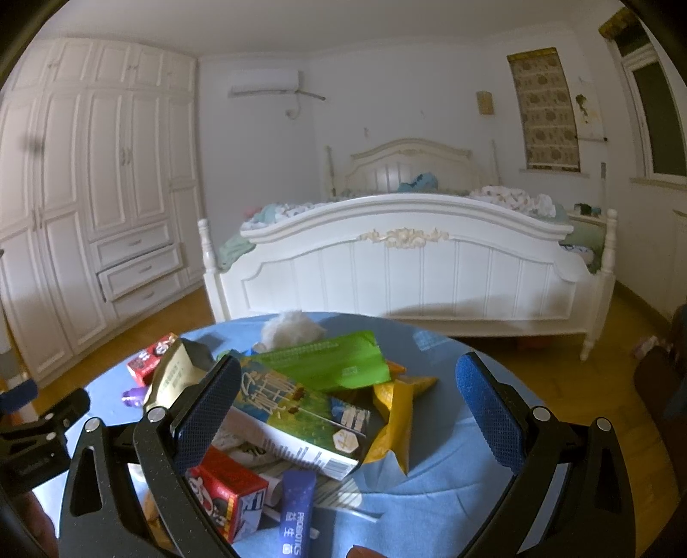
Looking through the camera, the small red carton at (x=228, y=498) is about 4.4 inches away.
Measured from the camera, the closer of the green wrapper at (x=326, y=365) and the white tissue ball at (x=292, y=329) is the green wrapper.
The camera sees the yellow bag at (x=397, y=412) at a depth of 6.3 inches.
Of the green-and-blue carton at (x=296, y=421) and pixel (x=508, y=335), the more remote from the camera is pixel (x=508, y=335).
Between pixel (x=433, y=206) and pixel (x=259, y=135), the greater distance from the camera belongs to pixel (x=259, y=135).
In the depth comparison of pixel (x=378, y=87) and pixel (x=345, y=395), the closer one is pixel (x=345, y=395).
The Euclidean distance from the white tissue ball at (x=292, y=329) to pixel (x=259, y=135) measures 118.1 inches.
